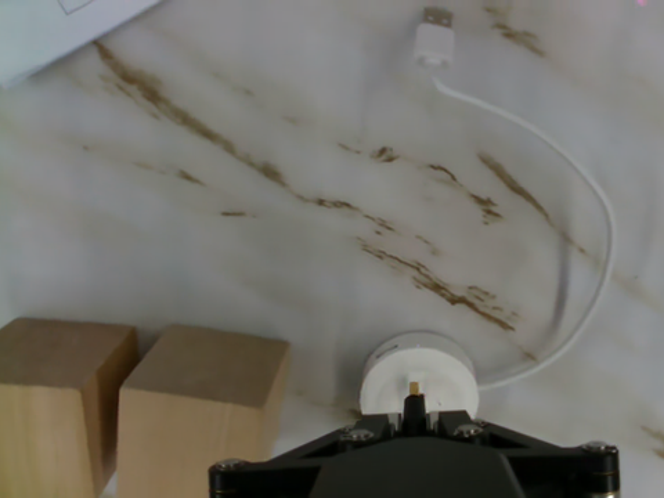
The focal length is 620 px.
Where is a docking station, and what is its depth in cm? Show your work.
Position in the image: (417, 375)
Opposite edges: (363, 371), (474, 374)
Apparent span = √((474 − 363)² + (374 − 371)²) = 111 px
Real span ≈ 5.5 cm
Distance = focal length × real span ÷ apparent span = 620 × 5.5 ÷ 111 = 30.7 cm
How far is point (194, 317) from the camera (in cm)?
31.3
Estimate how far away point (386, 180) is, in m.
0.290
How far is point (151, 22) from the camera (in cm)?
26.4
